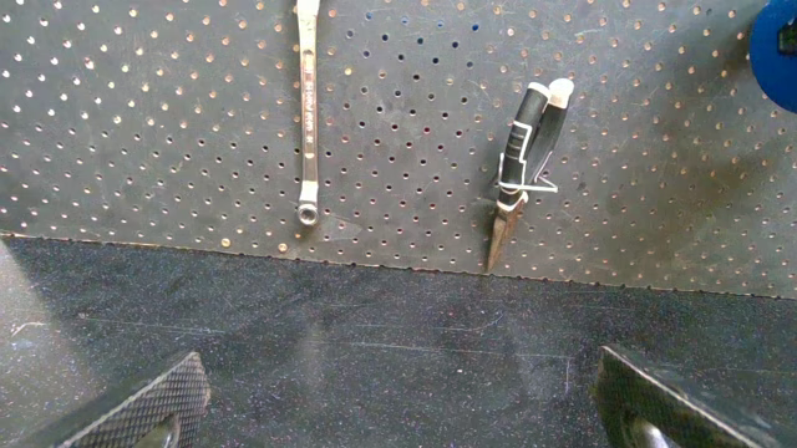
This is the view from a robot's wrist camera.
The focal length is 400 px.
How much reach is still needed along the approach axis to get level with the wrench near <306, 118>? Still 24.7 centimetres.
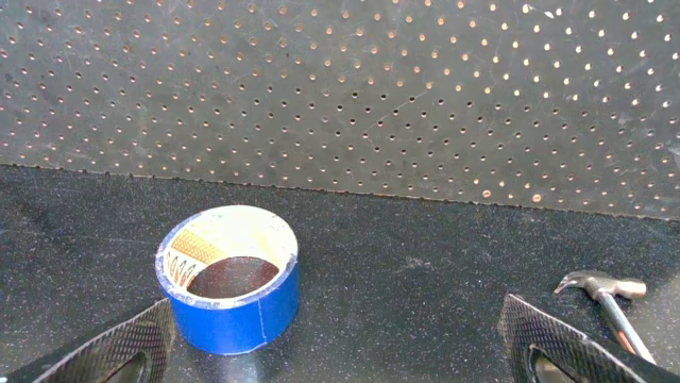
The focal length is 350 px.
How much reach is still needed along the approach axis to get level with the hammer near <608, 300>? Still 11.1 centimetres.
